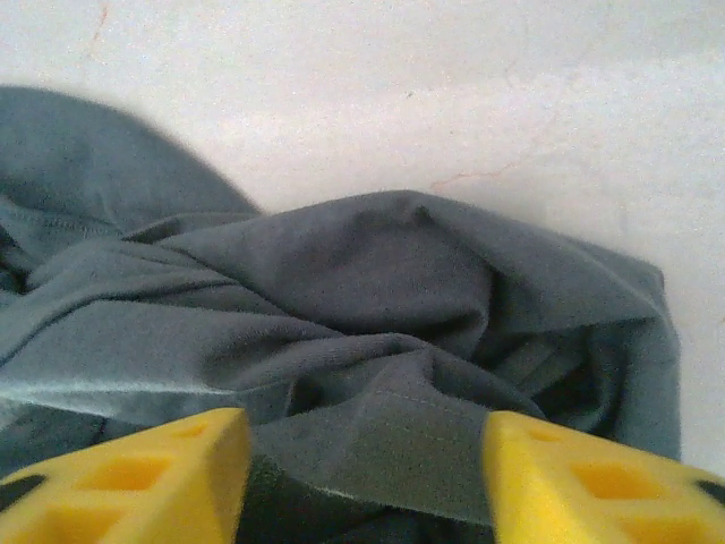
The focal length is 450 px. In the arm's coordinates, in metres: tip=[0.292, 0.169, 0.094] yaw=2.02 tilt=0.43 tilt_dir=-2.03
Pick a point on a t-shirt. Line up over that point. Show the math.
T-shirt: at (385, 285)
Going straight down, the gripper lands at: (366, 431)
Gap right in the image ≈ -0.009 m (as if seen from straight overhead; perspective puts the point's pixel right of the landing spot)
Gap up in the image ≈ 0.023 m
Image right, in the arm's axes = (cos(yaw), sin(yaw)) = (cos(2.02), sin(2.02)) = (-0.434, 0.901)
Image up, in the arm's axes = (-sin(yaw), cos(yaw)) = (-0.901, -0.434)
Move = gap right * image right + gap up * image up = -0.009 * (-0.434, 0.901) + 0.023 * (-0.901, -0.434) = (-0.017, -0.018) m
New position = tip + move = (0.292, 0.169) + (-0.017, -0.018) = (0.275, 0.151) m
Length of the move = sqrt((-0.017)^2 + (-0.018)^2) = 0.025 m
Already lined up (within 0.02 m)? 0.025 >= 0.02, so no
